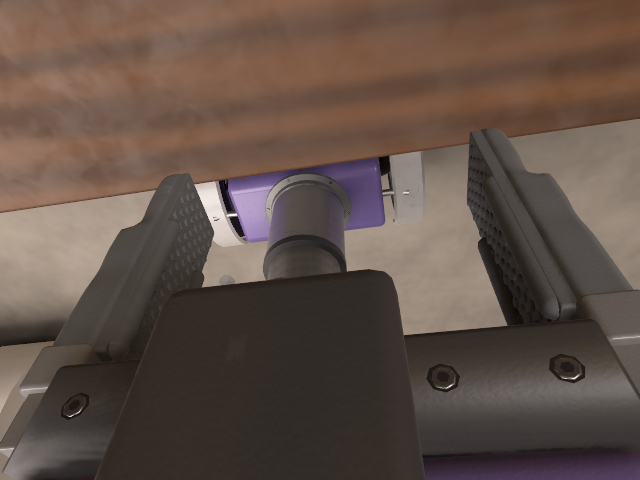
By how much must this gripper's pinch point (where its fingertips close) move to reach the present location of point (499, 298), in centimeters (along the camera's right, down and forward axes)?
(4.5, 3.5, -3.8)

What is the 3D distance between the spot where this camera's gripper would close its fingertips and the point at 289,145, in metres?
0.205

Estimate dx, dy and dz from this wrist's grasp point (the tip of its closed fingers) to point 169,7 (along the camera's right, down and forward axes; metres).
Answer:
(-0.102, -0.133, 0.131)

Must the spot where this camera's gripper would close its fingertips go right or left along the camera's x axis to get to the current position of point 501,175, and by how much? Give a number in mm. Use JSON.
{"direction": "right", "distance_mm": 46}

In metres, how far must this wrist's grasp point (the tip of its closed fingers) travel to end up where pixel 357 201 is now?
0.847

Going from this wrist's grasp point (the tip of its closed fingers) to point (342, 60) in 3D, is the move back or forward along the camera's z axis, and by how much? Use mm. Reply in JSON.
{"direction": "forward", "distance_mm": 152}

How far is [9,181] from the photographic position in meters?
0.379

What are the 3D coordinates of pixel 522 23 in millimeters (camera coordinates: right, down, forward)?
(134, -143, 291)

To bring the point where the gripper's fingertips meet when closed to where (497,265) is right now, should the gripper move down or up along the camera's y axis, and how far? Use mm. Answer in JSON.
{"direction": "down", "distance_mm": 26}

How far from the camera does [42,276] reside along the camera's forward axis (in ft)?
5.581

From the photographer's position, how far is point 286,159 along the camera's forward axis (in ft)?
1.183

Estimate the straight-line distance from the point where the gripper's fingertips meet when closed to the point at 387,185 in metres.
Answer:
1.277

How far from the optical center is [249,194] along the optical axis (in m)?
0.989

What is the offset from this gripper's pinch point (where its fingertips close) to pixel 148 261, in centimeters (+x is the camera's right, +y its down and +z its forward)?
(-5.0, 2.5, -3.8)

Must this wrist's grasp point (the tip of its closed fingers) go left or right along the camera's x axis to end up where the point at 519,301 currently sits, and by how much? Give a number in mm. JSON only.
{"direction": "right", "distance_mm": 47}

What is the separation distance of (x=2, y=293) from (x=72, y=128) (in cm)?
181.1

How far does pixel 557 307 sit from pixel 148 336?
0.097 meters

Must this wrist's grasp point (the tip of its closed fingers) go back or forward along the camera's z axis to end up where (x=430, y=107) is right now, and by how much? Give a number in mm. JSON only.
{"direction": "forward", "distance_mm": 173}

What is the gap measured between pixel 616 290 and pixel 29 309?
7.127 feet

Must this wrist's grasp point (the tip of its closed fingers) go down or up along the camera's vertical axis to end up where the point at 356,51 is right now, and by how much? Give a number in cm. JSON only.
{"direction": "up", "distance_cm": 11.1}
